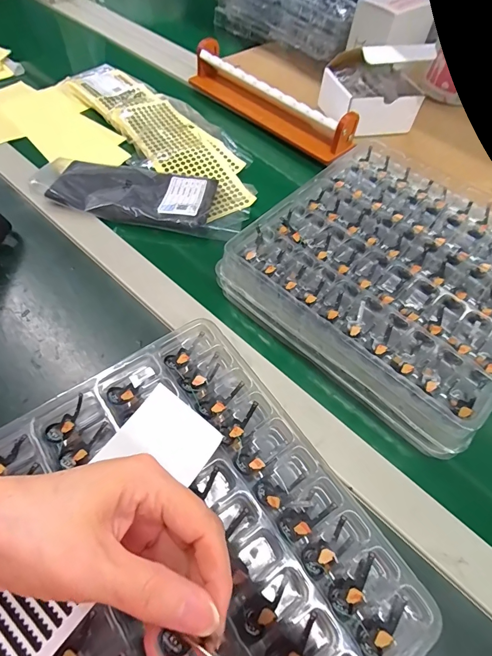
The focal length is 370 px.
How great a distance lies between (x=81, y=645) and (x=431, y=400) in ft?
0.902

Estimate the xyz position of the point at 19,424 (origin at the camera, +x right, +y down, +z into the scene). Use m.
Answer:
(-0.158, 0.067, 0.258)

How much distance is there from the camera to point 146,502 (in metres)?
0.175

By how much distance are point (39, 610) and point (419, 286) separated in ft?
1.170

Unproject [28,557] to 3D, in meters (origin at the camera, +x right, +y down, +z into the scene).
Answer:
(-0.087, 0.092, 0.148)

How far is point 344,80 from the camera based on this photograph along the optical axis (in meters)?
0.539

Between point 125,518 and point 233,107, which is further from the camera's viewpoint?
point 233,107

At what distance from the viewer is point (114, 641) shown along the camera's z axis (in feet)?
0.698

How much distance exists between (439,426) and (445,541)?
0.085m

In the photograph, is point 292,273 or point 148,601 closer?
point 148,601

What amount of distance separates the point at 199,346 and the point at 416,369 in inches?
6.87

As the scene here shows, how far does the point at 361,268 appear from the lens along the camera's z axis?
0.346 meters

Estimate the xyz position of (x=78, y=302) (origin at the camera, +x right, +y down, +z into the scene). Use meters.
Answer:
(-0.168, -0.026, 0.373)

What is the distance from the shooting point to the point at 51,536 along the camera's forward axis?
0.153 metres

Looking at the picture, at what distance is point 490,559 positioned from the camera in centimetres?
27.3

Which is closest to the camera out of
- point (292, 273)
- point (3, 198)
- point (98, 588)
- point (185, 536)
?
point (98, 588)

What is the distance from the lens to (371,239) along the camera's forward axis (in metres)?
0.365

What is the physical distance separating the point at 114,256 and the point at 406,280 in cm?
30.0

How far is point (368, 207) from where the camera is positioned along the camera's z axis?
0.390 meters

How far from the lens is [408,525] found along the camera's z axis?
28.3cm

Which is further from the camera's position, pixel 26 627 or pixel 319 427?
pixel 319 427

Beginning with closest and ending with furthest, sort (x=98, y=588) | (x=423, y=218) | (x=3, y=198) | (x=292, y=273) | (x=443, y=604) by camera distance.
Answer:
1. (x=98, y=588)
2. (x=443, y=604)
3. (x=292, y=273)
4. (x=423, y=218)
5. (x=3, y=198)

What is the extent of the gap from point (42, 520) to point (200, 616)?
7.8cm
